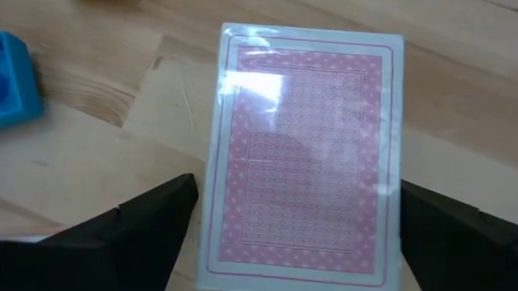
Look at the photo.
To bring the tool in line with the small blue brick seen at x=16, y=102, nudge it left.
